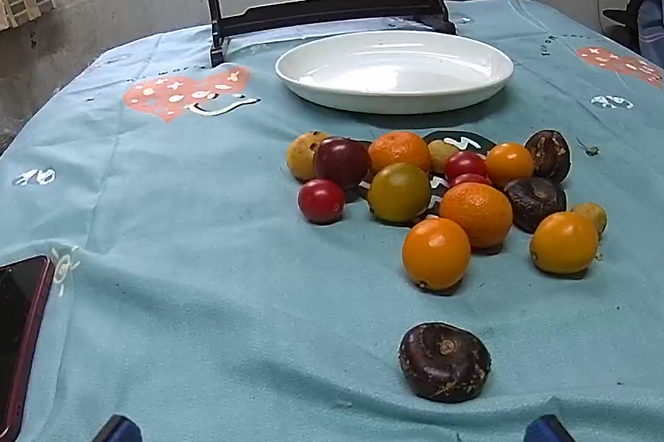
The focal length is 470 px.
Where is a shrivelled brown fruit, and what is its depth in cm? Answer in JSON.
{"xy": [443, 363], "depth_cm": 20.1}
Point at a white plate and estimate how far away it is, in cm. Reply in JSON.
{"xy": [388, 69], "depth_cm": 51.0}
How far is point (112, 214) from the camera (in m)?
0.339
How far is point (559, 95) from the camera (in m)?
0.437
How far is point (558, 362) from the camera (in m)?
0.210
